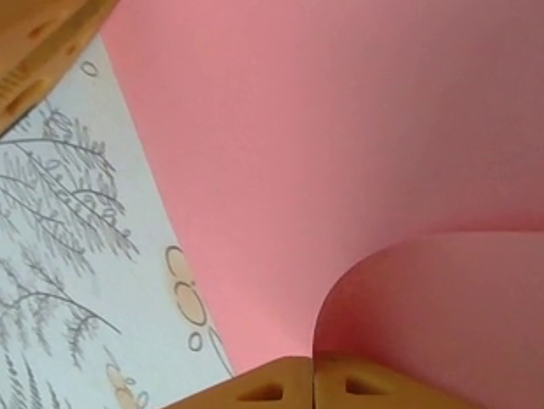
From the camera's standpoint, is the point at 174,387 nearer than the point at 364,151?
No

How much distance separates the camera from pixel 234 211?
0.110 meters

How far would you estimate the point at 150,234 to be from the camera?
0.136m

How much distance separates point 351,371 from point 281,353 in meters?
0.030

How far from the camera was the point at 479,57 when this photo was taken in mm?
65

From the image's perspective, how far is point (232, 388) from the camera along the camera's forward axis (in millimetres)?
83

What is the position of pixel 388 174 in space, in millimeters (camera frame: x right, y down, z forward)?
(14, -4, 81)

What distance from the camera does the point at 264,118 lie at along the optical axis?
0.095 m

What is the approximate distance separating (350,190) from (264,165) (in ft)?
0.054

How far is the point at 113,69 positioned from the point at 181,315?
49 millimetres

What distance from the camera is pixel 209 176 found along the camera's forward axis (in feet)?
0.367

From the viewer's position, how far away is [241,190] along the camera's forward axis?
0.107 meters

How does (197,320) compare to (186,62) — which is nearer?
(186,62)

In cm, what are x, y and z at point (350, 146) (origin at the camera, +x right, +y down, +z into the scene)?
(1.0, -0.7, 8.4)

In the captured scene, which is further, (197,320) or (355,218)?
(197,320)

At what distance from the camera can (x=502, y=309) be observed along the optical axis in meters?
0.075

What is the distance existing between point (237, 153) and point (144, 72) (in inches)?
0.96
